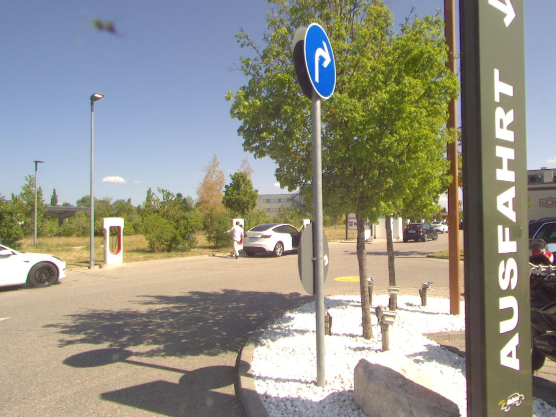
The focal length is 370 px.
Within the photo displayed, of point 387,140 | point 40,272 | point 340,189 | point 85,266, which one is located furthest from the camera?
point 85,266

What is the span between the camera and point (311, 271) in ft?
39.3

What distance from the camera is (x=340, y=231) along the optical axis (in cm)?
4743

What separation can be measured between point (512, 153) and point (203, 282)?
8.99 meters

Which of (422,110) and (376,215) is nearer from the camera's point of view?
(422,110)

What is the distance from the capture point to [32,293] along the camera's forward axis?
9.32m

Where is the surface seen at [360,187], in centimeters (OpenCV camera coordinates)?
(88, -21, 391)

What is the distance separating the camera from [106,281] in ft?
36.8

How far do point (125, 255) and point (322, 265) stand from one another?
9274 millimetres

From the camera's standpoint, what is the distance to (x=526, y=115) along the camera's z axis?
216 cm

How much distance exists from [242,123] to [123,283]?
7.99m

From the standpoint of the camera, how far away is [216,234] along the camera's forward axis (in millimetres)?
22599

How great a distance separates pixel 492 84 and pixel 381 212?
97.4 inches

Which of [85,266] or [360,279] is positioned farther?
[85,266]

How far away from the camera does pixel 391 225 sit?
5.93m

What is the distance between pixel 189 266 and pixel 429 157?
12250 mm

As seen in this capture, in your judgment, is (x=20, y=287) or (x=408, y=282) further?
(x=20, y=287)

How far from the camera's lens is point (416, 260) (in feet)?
47.7

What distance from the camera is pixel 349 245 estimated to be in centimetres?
2776

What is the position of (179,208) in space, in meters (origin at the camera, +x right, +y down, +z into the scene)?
(-12.03, 0.01, 47.23)

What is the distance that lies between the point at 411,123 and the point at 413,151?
0.93 meters

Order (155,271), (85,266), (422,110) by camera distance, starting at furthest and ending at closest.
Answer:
(85,266), (155,271), (422,110)

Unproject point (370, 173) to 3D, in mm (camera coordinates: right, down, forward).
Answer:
(998, -362, 3945)
